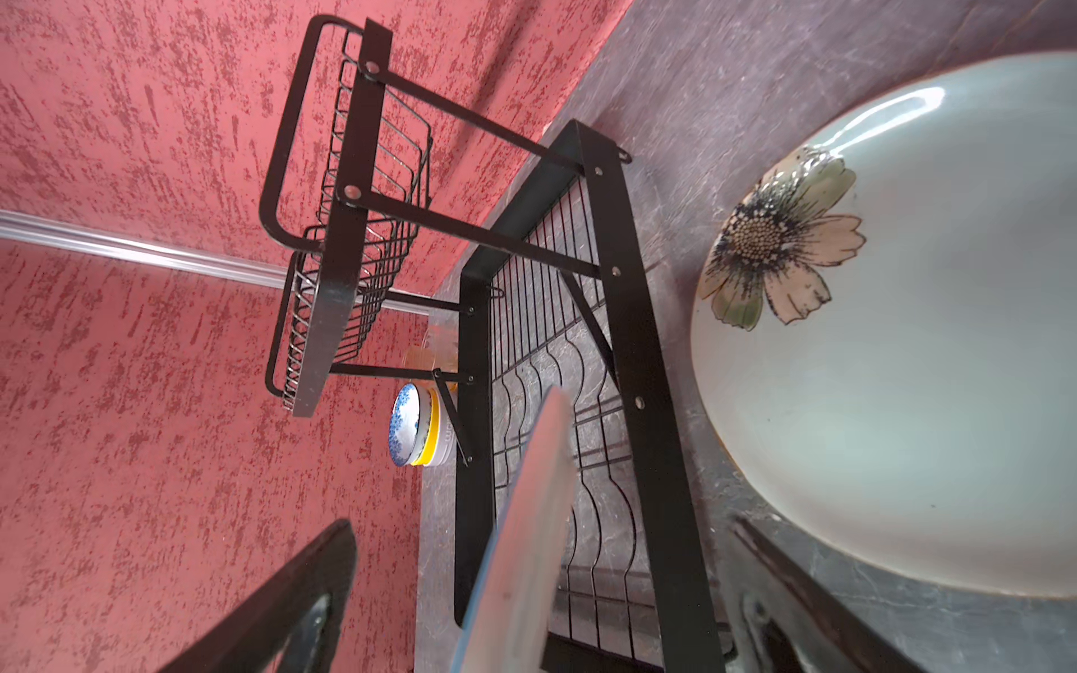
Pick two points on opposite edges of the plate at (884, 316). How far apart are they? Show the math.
Physical size ≈ 19.7 cm
Edges: (884, 95), (884, 568)
Size in the image = 568 - 95 = 473 px
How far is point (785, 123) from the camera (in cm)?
24.9
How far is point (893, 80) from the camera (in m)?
0.202
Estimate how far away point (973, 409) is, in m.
0.157
